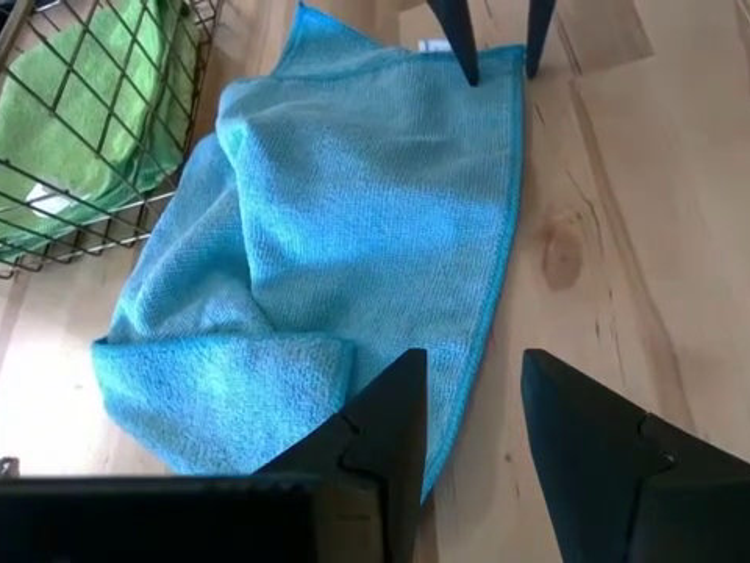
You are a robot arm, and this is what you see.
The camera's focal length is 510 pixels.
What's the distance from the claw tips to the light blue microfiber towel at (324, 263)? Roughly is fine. My estimate: 15 cm.
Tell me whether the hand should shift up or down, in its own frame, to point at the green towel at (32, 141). Go up.
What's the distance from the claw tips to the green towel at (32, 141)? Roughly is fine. My estimate: 39 cm.
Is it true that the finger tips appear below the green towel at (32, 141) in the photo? Yes.
